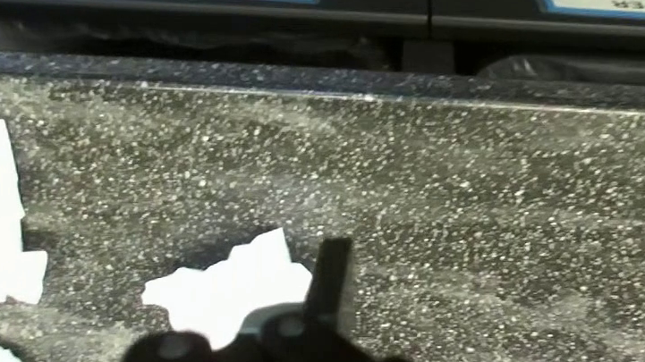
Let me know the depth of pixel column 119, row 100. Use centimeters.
39.2 centimeters, roughly.
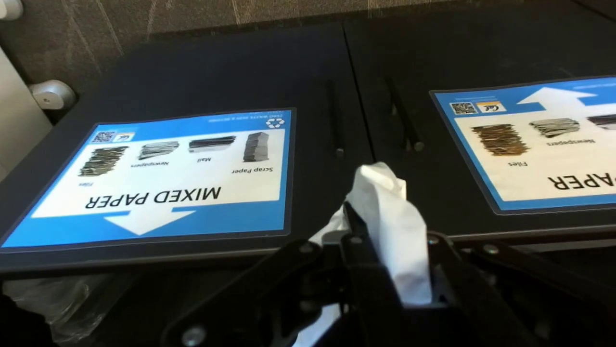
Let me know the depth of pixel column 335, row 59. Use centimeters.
61.3 centimeters, roughly.
